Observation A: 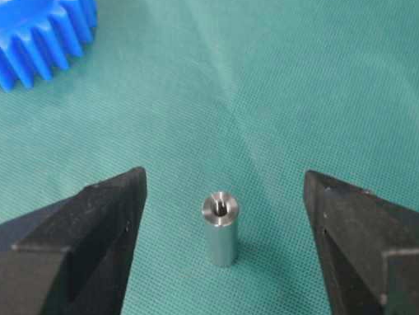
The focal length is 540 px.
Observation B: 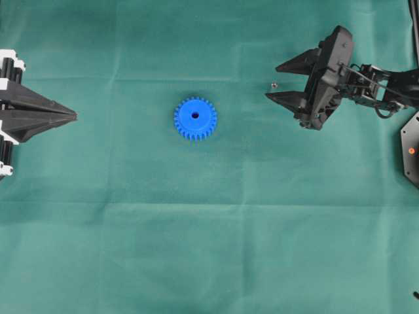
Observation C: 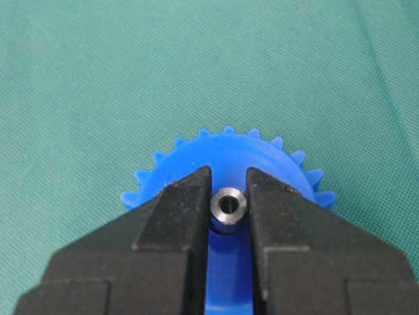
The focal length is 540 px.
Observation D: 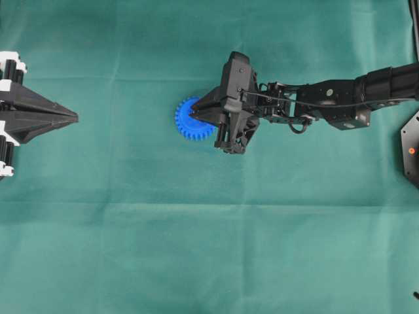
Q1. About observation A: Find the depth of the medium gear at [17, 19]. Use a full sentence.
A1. The range from the camera to the medium gear at [17, 19] is 9.0 inches.

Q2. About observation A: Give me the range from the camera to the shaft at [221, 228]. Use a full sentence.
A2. The z-distance from the camera to the shaft at [221, 228] is 6.8 inches.

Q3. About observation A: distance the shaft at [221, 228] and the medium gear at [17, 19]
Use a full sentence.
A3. A string stretched from the shaft at [221, 228] to the medium gear at [17, 19] would measure 5.1 inches.

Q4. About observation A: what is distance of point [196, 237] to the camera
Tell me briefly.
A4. Along the camera's viewing axis, point [196, 237] is 8.5 inches out.

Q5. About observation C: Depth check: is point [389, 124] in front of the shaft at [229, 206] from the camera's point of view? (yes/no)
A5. no

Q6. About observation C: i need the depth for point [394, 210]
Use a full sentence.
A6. From where the picture was taken, point [394, 210] is about 8.4 inches away.

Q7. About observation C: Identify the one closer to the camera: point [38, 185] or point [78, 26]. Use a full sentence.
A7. Comparing point [38, 185] and point [78, 26], the smaller distance from the camera belongs to point [38, 185].

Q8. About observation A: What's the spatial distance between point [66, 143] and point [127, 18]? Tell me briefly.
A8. Point [66, 143] and point [127, 18] sit about 2.9 inches from each other.

